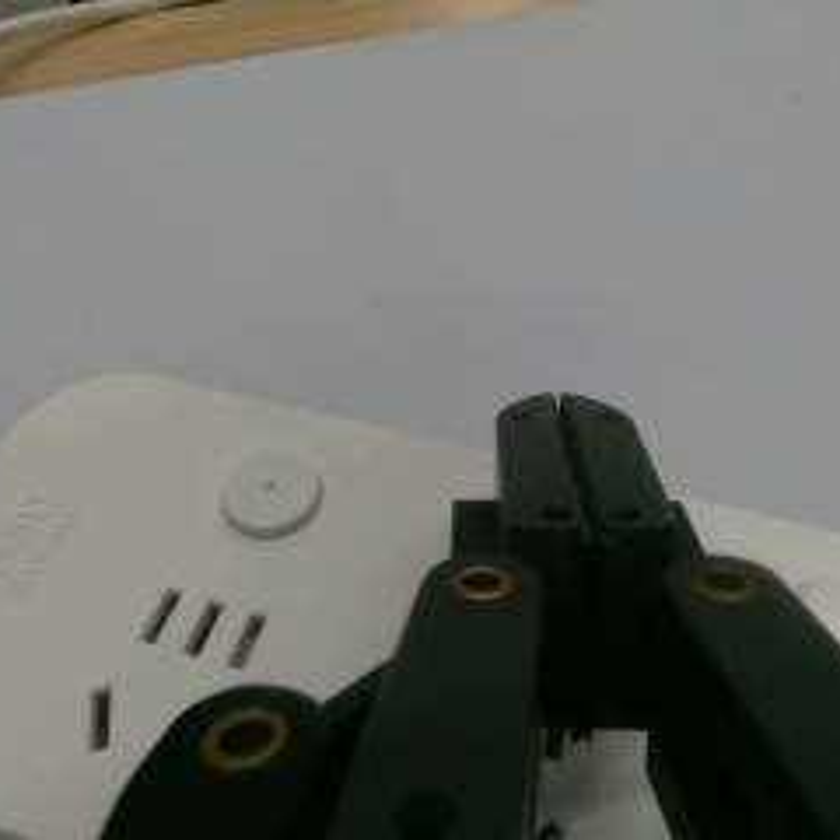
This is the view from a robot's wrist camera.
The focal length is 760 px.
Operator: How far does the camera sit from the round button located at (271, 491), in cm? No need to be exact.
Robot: Measured from the camera, the round button located at (271, 491) is 11 centimeters away.
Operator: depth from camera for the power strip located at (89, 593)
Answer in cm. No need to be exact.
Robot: The z-distance from the camera to the power strip located at (89, 593) is 10 centimeters.
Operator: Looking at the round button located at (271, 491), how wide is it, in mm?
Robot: The width of the round button located at (271, 491) is 14 millimeters.
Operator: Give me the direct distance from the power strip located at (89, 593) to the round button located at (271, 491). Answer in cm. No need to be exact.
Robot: Taking depth into account, the power strip located at (89, 593) and the round button located at (271, 491) are 3 centimeters apart.
